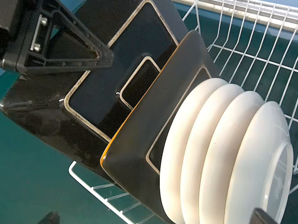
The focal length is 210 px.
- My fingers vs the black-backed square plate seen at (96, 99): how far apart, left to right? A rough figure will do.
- Left: 5cm.
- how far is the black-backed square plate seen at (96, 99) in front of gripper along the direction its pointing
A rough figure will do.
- About 13cm.
